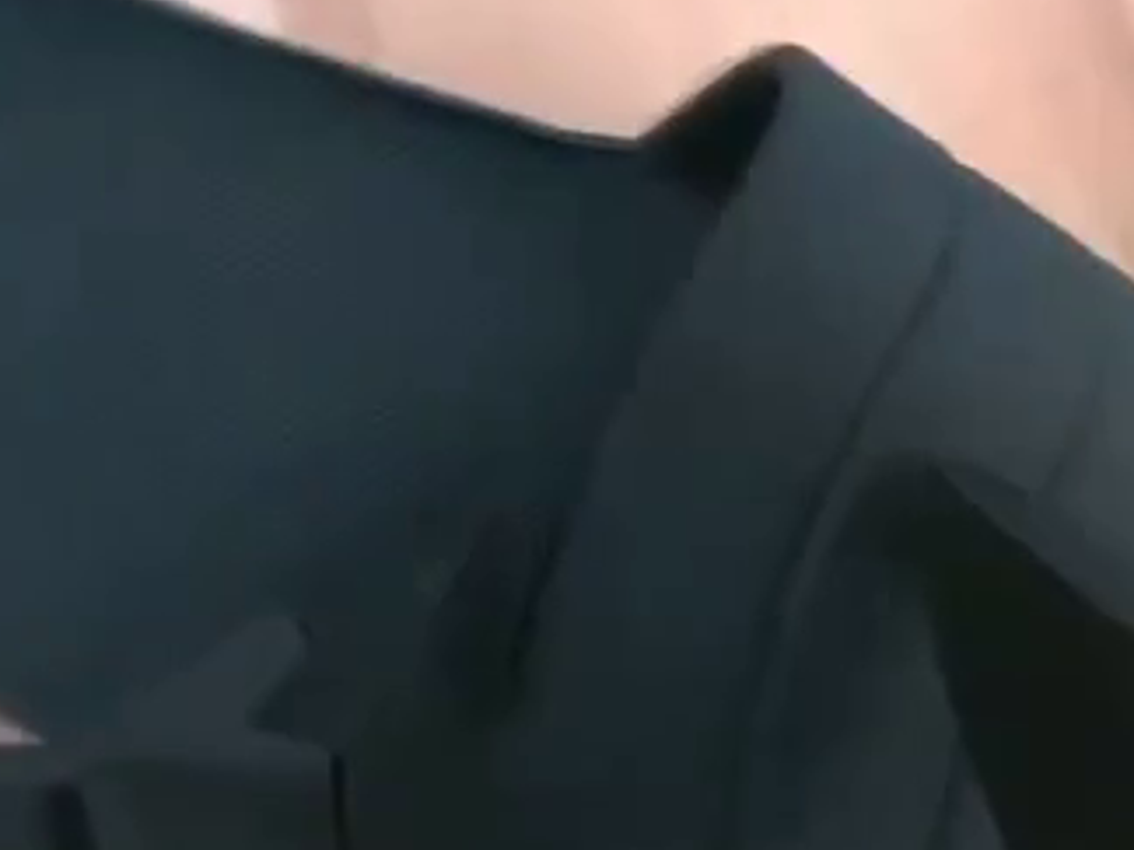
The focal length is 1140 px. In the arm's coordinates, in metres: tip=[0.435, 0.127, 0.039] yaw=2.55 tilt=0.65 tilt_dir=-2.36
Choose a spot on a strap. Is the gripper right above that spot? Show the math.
Strap: pixel (740, 365)
Spot straight below the gripper: (739, 497)
Offset right in the image ≈ 0.000 m
Offset up in the image ≈ 0.012 m
Image right, in the arm's axes = (cos(yaw), sin(yaw)) = (cos(2.55), sin(2.55)) = (-0.830, 0.558)
Image up, in the arm's axes = (-sin(yaw), cos(yaw)) = (-0.558, -0.830)
Move = offset right · image right + offset up · image up = 0.000 · (-0.830, 0.558) + 0.012 · (-0.558, -0.830) = (-0.007, -0.010) m
Target = tip + move = (0.435, 0.127) + (-0.007, -0.010) = (0.428, 0.117) m
Length of the move = √((-0.007)² + (-0.010)²) = 0.012 m
Lined up (within 0.02 m)? 0.012 < 0.02, so yes
